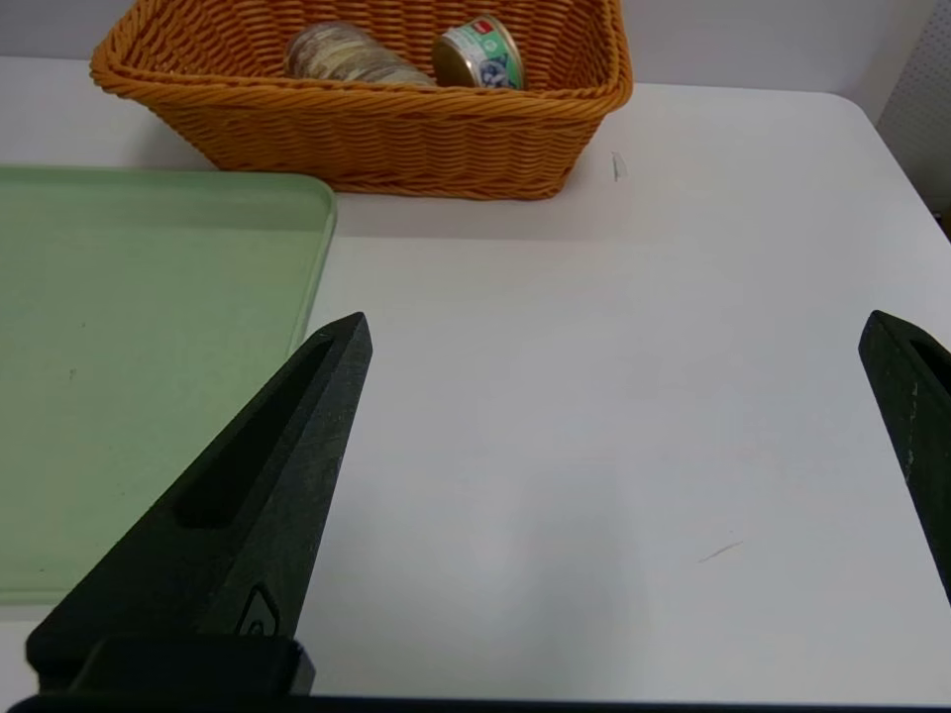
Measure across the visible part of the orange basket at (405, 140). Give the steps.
Real span ~ 26.0 cm
Edges: (133, 99), (627, 99)
Apparent span = 627 - 133 = 494 px
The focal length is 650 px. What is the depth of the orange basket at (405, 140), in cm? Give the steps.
Depth = focal length * real span / apparent span = 650 * 26.0 / 494 = 34.2 cm
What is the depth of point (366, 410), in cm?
31.3
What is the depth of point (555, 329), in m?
0.357
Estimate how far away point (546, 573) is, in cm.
26.5
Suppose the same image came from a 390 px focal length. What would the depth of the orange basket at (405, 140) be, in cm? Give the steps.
Depth = focal length * real span / apparent span = 390 * 26.0 / 494 = 20.5 cm
